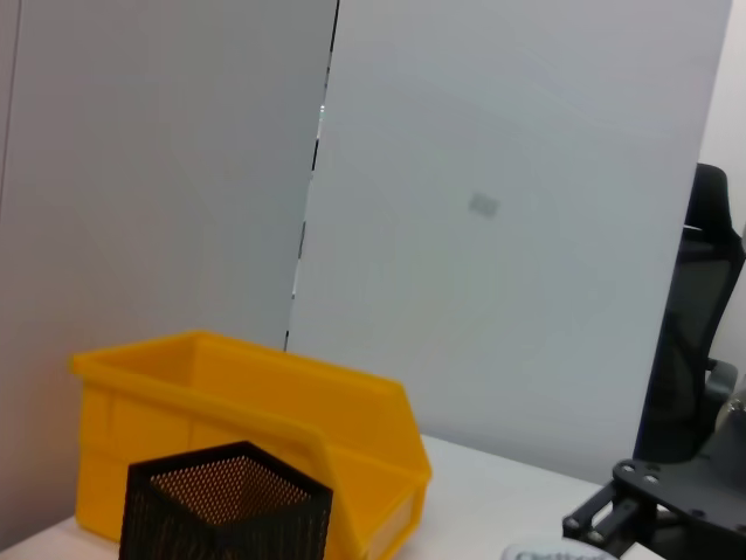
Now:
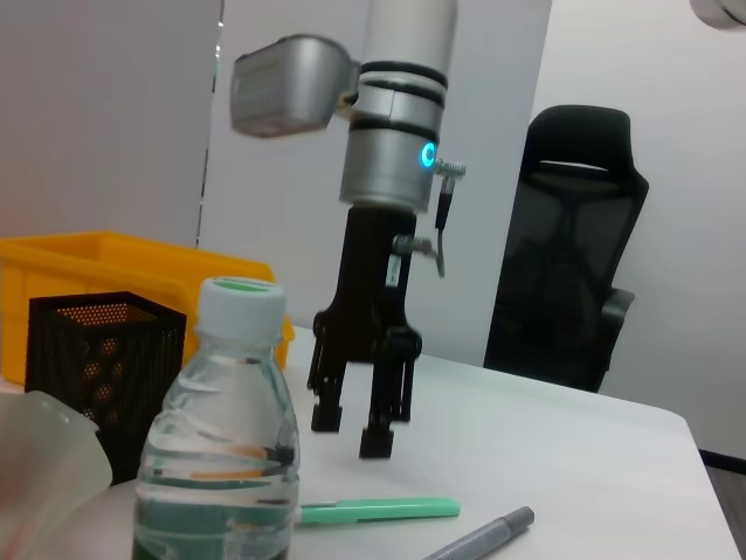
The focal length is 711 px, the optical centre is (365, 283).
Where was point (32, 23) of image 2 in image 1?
[129, 89]
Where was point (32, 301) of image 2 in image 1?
[132, 465]
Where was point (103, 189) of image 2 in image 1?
[196, 277]
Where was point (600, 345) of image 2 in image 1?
[703, 426]
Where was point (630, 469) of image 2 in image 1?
out of view
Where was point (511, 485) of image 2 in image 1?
out of view
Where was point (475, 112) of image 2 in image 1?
[624, 186]
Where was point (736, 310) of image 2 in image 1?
out of view
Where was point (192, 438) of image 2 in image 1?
out of view
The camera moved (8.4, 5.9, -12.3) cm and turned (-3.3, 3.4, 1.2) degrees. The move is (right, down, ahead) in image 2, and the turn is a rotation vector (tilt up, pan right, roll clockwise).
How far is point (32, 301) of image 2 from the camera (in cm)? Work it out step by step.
Match in image 1: (132, 465)
Lens distortion: small
Corrected for the turn = (132, 465) rotated by (3.3, -3.4, -1.2) degrees = (91, 431)
Disparity in y = 431 - 301 = 130 px
Pixels from centre = 431 - 283 = 148 px
Depth = (focal length * move down - pixels from centre * move ahead) / disparity = (711 * 5.9 - 148 * (-12.3)) / 130 = (4194.9 - (-1820.4)) / 130 = 6015.3 / 130 = 46.3 cm
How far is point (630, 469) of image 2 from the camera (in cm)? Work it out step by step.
Match in image 1: out of view, so can't triangulate
Estimated depth ~ 60.7 cm
